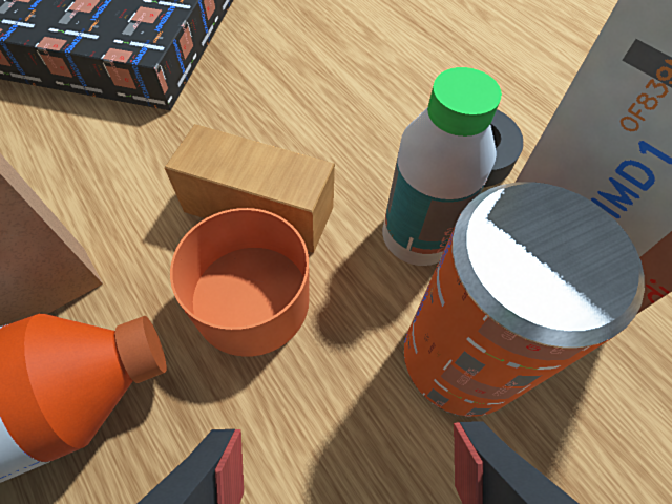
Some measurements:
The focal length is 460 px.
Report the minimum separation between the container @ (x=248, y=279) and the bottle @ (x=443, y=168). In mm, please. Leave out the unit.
57

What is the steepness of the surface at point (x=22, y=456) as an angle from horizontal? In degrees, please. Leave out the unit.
72

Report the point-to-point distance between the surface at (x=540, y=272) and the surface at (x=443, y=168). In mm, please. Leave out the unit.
81

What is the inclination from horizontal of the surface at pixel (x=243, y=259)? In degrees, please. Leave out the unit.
0

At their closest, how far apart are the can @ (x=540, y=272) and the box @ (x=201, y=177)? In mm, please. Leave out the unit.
76

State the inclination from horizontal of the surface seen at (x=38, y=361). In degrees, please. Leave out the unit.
36

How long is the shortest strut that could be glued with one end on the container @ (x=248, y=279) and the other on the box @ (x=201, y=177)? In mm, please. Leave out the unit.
8

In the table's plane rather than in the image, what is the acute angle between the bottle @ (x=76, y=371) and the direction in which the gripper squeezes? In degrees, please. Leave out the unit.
23

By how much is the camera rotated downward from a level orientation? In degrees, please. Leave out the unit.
60

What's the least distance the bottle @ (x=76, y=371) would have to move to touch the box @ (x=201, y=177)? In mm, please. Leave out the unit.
82

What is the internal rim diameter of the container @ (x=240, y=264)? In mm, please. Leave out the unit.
68

